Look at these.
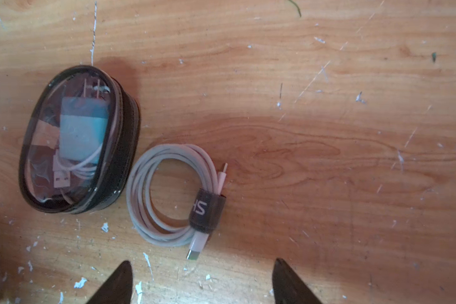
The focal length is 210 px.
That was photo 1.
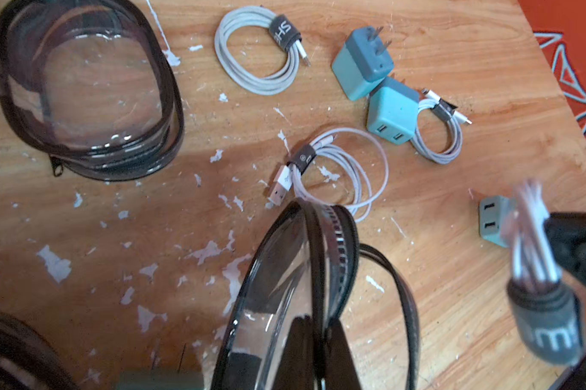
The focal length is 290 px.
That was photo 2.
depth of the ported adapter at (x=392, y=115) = 0.252 metres
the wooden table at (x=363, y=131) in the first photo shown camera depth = 0.139 metres
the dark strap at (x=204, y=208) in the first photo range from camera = 0.135 metres
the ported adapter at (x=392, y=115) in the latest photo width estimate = 0.047 metres
